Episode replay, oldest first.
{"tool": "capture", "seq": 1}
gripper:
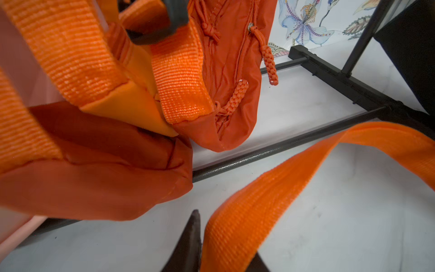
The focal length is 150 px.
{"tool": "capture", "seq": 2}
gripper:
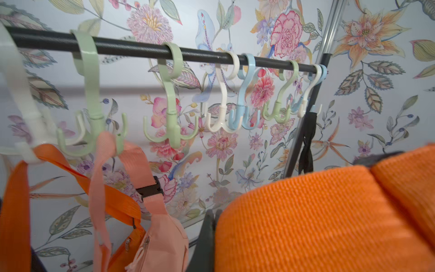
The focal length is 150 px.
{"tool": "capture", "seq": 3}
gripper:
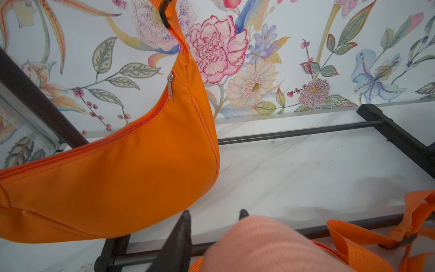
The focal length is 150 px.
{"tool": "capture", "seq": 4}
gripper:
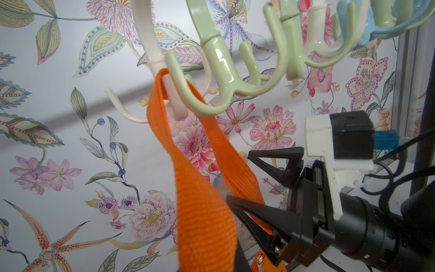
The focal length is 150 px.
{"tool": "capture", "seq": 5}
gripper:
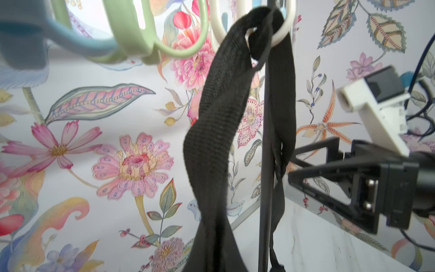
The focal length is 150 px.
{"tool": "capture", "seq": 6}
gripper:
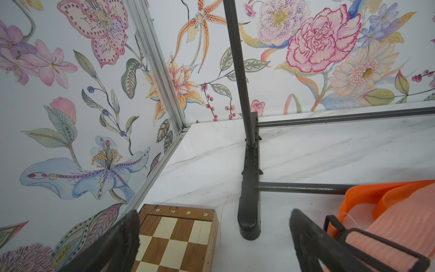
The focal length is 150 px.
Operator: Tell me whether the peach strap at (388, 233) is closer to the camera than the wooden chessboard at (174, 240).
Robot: yes
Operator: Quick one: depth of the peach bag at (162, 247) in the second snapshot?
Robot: That's 33.1 cm.
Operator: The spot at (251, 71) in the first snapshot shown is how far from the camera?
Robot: 19.3 cm from the camera.
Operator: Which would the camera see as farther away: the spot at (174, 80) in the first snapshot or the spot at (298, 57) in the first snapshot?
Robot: That would be the spot at (298, 57) in the first snapshot.
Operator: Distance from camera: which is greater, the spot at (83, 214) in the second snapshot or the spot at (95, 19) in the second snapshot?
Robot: The more distant is the spot at (83, 214) in the second snapshot.
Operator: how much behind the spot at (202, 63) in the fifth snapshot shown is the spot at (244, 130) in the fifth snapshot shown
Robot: by 13.3 cm
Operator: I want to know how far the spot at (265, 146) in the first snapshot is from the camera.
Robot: 22.8 cm.
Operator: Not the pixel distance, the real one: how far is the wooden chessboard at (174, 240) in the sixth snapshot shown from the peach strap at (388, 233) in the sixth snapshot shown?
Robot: It's about 20.8 cm.
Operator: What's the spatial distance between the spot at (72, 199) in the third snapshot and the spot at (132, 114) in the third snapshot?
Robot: It's about 28.0 cm.
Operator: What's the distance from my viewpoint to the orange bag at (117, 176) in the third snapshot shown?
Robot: Roughly 19.7 cm.
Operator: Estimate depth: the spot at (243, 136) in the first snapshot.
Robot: Somewhere near 17.0 cm.
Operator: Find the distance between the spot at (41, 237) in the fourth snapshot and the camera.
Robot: Looks like 29.6 cm.
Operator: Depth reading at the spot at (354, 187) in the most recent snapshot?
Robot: 17.8 cm from the camera.
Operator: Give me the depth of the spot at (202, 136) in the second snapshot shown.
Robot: That's 54.7 cm.
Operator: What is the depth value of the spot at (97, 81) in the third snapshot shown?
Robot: Its depth is about 34.7 cm.
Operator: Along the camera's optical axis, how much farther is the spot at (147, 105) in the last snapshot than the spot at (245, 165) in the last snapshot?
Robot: Something like 15.7 cm.
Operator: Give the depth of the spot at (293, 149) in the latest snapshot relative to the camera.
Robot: Roughly 30.5 cm.
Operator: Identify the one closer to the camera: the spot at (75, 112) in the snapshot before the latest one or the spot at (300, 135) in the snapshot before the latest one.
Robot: It's the spot at (75, 112) in the snapshot before the latest one.
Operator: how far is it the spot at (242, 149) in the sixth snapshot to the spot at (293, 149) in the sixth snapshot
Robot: 10.2 cm
